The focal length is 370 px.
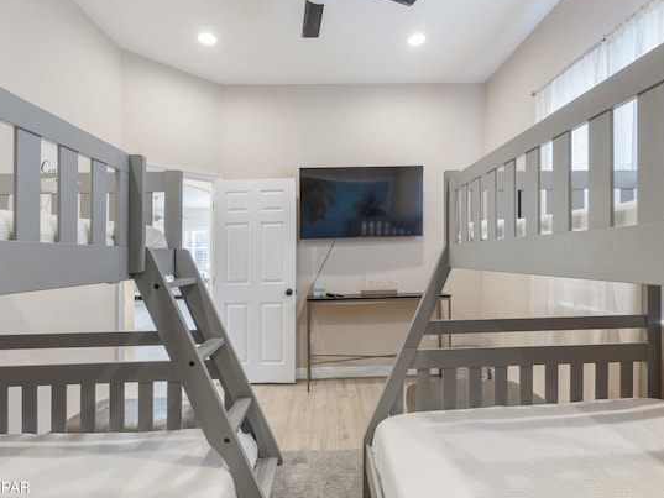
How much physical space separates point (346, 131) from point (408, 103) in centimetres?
67

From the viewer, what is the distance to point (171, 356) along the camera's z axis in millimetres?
1307

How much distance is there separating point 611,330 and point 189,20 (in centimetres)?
335

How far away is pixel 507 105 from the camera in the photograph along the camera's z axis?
124 inches

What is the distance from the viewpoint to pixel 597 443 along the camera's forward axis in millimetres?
1237

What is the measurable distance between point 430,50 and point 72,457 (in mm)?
3390

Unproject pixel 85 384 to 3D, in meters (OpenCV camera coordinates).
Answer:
(-1.03, 0.57, 1.55)

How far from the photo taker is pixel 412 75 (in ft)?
11.3

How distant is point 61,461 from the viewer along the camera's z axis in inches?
48.5

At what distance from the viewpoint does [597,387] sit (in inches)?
66.9

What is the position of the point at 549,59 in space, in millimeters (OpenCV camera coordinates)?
(1530, -1329, 2559)

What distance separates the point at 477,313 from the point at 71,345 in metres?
3.28

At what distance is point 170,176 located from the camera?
1.59 m

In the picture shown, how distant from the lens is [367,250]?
11.8ft

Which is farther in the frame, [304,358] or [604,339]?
[304,358]

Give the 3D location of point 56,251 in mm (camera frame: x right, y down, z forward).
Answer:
(-688, 6, 928)

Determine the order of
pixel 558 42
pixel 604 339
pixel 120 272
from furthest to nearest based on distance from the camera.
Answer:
pixel 558 42 > pixel 604 339 > pixel 120 272

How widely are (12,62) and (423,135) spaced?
309cm

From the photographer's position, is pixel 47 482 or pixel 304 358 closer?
pixel 47 482

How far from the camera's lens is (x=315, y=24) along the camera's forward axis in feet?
7.33

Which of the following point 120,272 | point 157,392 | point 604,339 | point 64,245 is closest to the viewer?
point 64,245

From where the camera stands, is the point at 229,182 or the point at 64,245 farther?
the point at 229,182

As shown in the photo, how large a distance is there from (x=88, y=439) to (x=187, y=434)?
0.36 meters
